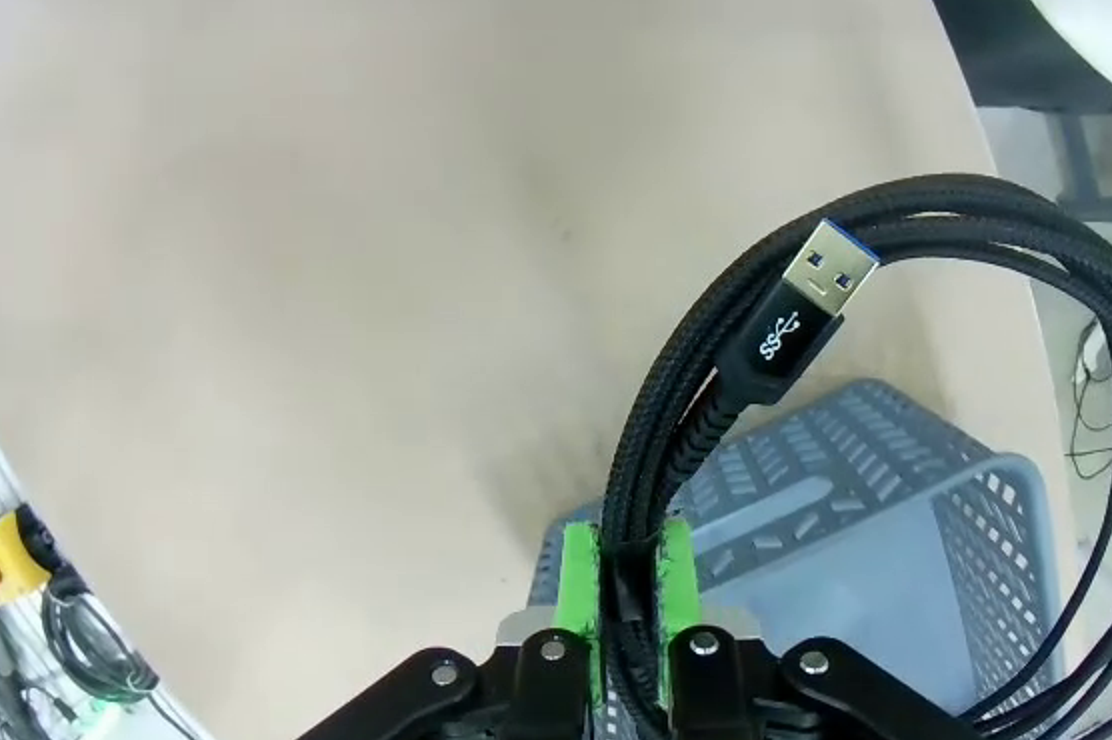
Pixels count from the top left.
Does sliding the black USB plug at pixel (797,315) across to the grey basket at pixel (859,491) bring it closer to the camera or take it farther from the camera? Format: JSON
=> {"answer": "farther"}
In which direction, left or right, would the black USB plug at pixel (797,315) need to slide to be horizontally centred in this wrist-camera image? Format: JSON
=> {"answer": "left"}
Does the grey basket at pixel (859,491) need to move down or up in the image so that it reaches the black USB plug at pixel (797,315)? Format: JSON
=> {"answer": "up"}
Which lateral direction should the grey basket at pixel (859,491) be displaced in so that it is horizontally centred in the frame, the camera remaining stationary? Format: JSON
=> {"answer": "left"}
